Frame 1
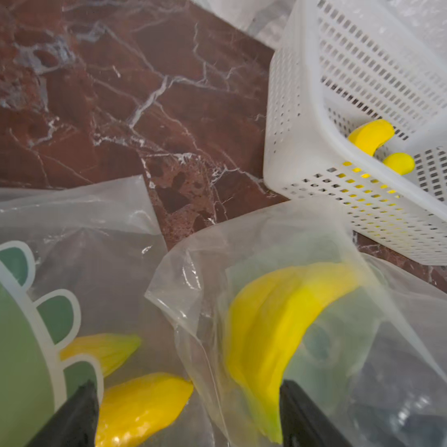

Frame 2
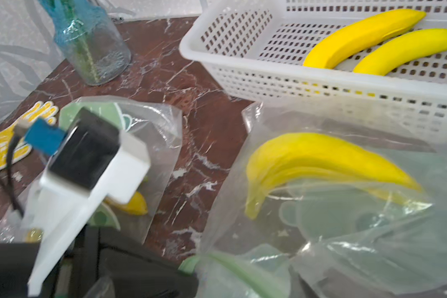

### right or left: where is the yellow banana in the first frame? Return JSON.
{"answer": "left"}

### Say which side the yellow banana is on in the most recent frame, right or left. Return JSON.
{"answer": "right"}

